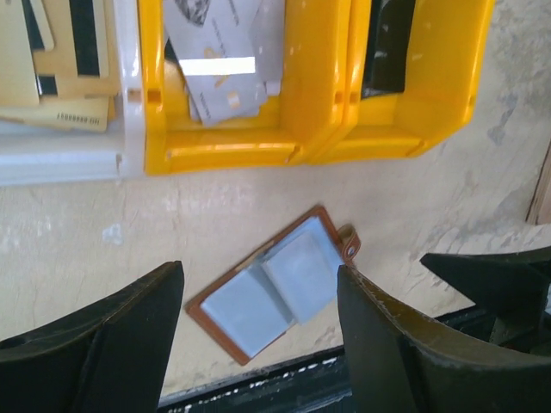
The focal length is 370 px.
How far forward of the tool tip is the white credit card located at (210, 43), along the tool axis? approx. 17.7 cm
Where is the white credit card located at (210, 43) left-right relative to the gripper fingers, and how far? left 3.9 cm
